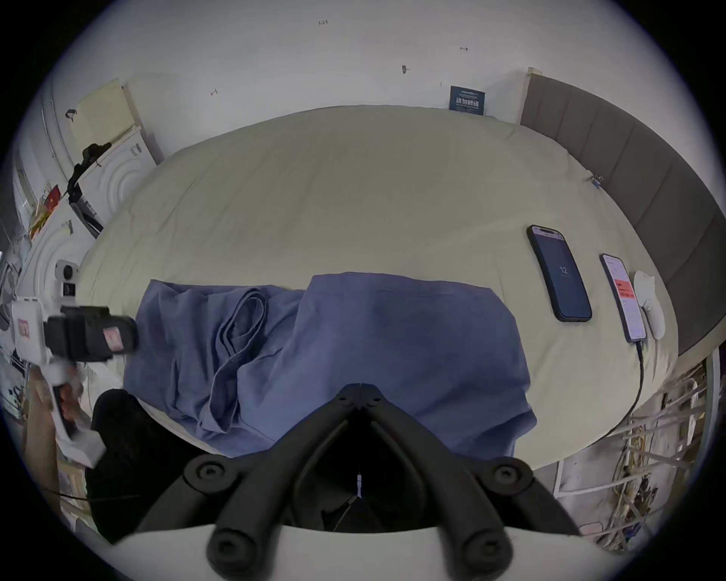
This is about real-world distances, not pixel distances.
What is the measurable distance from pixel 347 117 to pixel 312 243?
24.34 inches

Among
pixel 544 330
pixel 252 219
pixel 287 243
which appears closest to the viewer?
pixel 544 330

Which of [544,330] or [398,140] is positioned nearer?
[544,330]

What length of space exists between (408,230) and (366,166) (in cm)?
17.6

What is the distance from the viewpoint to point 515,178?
31.1 cm

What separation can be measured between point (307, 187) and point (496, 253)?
294 mm

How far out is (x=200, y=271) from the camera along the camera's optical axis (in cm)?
24.4

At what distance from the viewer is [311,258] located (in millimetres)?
240

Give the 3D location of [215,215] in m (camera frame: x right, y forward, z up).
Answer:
(-0.262, 0.306, 0.134)

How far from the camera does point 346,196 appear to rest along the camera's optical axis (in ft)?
0.964

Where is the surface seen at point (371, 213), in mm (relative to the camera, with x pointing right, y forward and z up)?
(11, 271, 101)

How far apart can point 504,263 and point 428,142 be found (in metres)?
0.349

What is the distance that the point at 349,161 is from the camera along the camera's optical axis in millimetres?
354

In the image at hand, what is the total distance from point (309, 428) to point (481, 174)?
1.410ft

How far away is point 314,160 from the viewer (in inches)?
14.58

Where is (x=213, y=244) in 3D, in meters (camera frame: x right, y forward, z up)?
(-0.225, 0.268, 0.069)

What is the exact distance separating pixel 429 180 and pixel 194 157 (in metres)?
0.969

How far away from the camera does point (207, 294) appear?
0.212 m

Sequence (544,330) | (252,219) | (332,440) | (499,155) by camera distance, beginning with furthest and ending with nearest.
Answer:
1. (499,155)
2. (252,219)
3. (544,330)
4. (332,440)

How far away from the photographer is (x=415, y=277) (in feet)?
0.716

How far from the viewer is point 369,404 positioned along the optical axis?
0.081 metres

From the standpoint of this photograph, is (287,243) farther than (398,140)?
No
